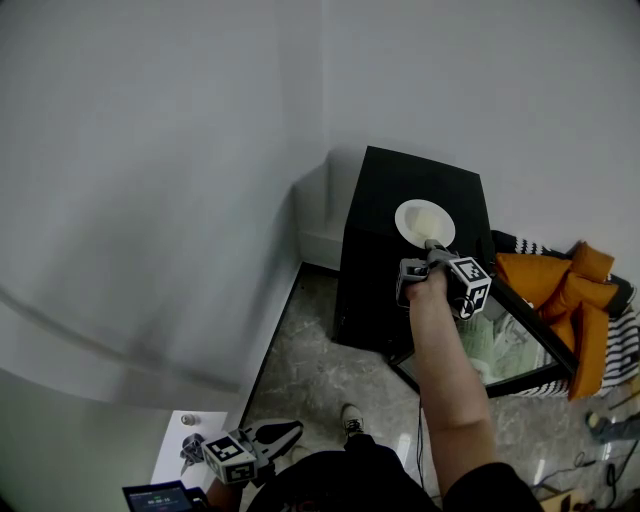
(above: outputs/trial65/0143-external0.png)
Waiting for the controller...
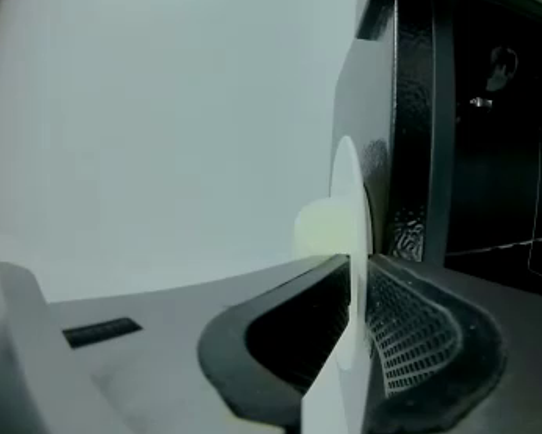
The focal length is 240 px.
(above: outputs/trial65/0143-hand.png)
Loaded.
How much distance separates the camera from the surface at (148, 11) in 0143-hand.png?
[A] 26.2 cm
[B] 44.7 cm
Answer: [B]
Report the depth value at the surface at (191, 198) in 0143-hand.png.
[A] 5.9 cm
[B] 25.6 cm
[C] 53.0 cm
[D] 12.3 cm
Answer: [C]
